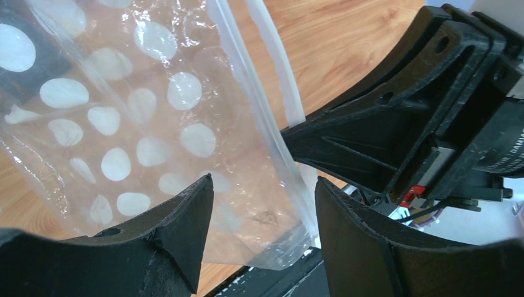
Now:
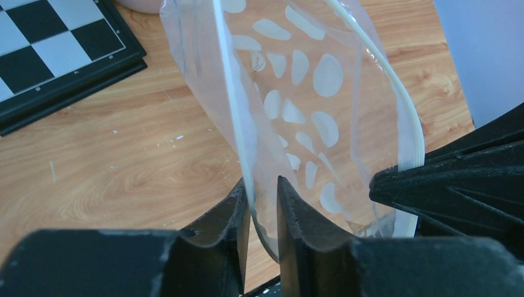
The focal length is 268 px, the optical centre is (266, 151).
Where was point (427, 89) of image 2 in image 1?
[394, 29]
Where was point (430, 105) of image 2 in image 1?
hidden
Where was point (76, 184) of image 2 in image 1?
[26, 208]
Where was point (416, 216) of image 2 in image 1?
moved
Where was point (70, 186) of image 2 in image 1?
[20, 211]
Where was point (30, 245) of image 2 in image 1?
on the gripper
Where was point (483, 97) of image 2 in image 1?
hidden
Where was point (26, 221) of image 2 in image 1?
out of view
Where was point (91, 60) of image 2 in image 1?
out of view
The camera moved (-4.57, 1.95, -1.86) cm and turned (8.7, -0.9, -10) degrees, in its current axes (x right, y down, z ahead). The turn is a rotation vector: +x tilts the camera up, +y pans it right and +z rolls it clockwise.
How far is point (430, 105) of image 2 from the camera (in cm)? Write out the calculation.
Match in image 1: hidden, so can't triangulate
Depth ≈ 51.4 cm
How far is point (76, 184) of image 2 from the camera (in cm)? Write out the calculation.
Match in image 1: (26, 208)
Lens distortion: small
Without the rotation = (26, 208) rotated by (-8.7, 0.9, 10) degrees = (16, 207)
Disparity in x = 16 - 76 = -60 px
Pixels from centre = 16 - 266 = -250 px
Depth = (focal length · move right - pixels from centre · move ahead) / disparity = (268 · (-4.57) - (-250) · (-1.86)) / (-60) = (-1224.76 - 465) / (-60) = -1689.76 / (-60) = 28.2 cm
